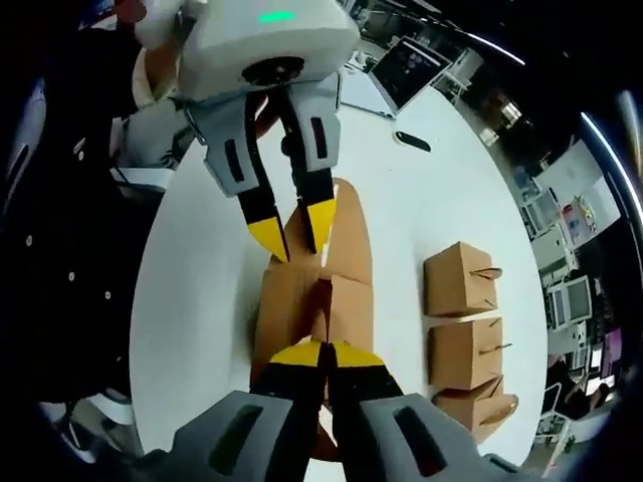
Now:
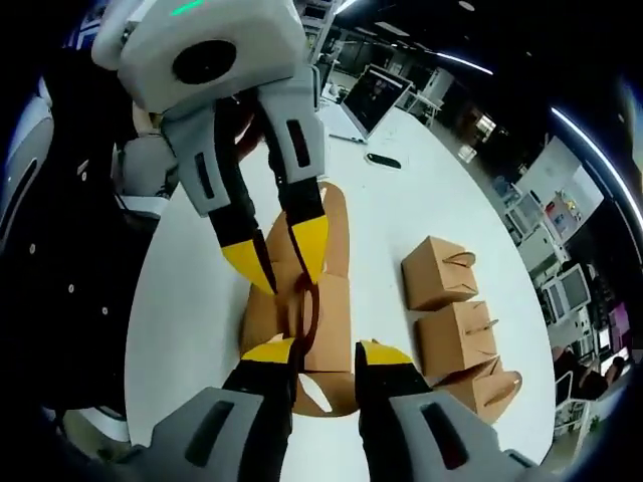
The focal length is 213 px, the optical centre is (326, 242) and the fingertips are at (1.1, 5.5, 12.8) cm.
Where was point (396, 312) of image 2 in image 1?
[412, 317]
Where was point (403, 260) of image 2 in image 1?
[426, 260]
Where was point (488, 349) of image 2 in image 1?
[495, 370]
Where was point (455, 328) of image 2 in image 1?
[470, 347]
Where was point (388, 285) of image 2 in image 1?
[408, 288]
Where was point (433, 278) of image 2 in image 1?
[457, 289]
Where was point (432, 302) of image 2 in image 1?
[451, 313]
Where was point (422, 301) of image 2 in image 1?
[441, 311]
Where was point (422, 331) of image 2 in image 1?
[435, 341]
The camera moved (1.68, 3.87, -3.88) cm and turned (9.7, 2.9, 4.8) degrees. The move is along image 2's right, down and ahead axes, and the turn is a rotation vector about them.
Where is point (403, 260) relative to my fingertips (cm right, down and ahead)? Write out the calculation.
Match in image 1: (426, 260)
Lens distortion: small
With the camera's turn undone = (426, 260) rotated by (-9.7, -2.9, -4.8) degrees = (418, 288)
Parallax in y = 288 - 260 = 28 px
Pixels from centre = 288 - 242 = 46 px
Depth = (focal length · move down - pixels from centre · move ahead) / parallax = (213 · 3.87 - 46 · (-3.88)) / 28 = (824.31 - (-178.48)) / 28 = 1002.79 / 28 = 35.8 cm
Right of the camera ≈ 13.6 cm
Down from the camera ≈ 3.2 cm
From the fingertips = (right, down, depth) - fingertips = (13.6, 3.2, 35.8) - (1.1, 5.5, 12.8) = (12.5, -2.3, 23.0) cm
Is that point where the fingertips would close? no
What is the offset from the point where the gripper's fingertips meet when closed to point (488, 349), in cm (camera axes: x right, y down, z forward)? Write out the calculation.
Match in image 1: (495, 370)
Lens distortion: too large to triangulate
Depth ≈ 21.0 cm
Right of the camera ≈ 23.6 cm
Down from the camera ≈ 15.6 cm
From the fingertips = (right, down, depth) - fingertips = (23.6, 15.6, 21.0) - (1.1, 5.5, 12.8) = (22.5, 10.1, 8.2) cm
Is that point where the fingertips would close? no
